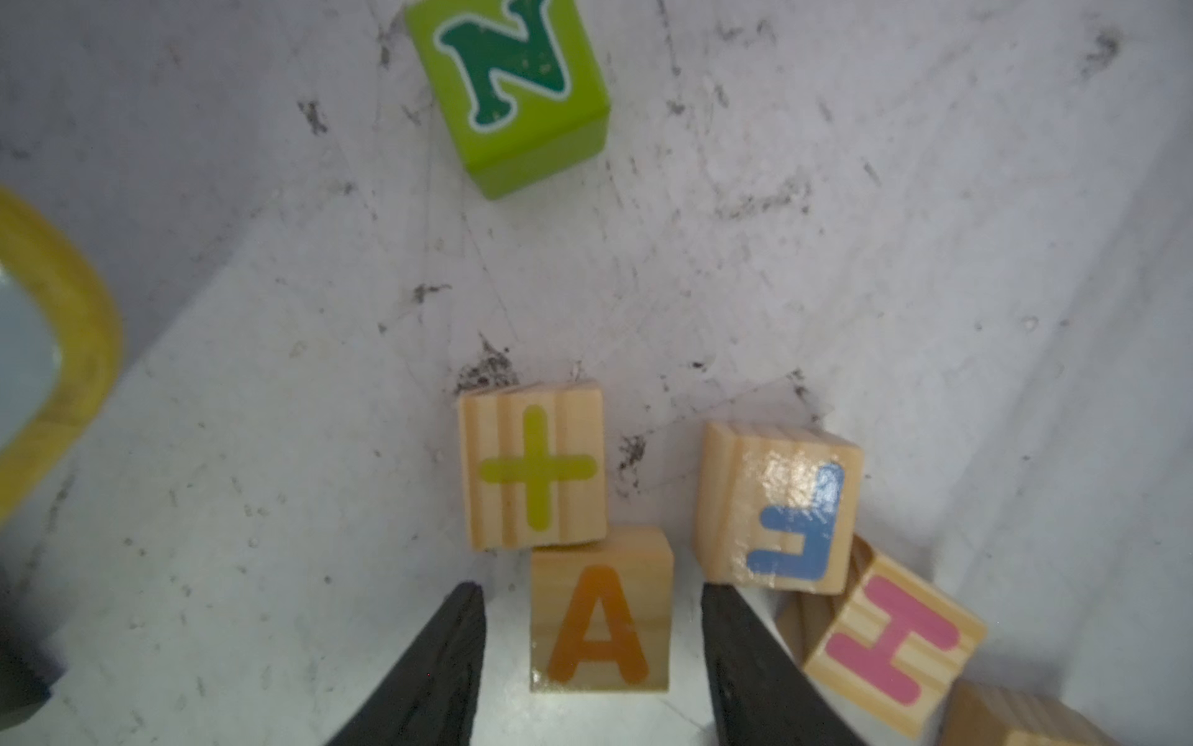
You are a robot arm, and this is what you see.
Input: Would you mind estimating how wide the block is? Measure in m.
Output: 0.030
Input: Estimate the true distance between the block located at (601,614) and the table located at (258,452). Measure in m.
Output: 0.087
Input: What is the distance between the camera and the block? Measure in m.
Output: 0.089
Input: Estimate the camera's range to the table. Measure in m.
Output: 0.099
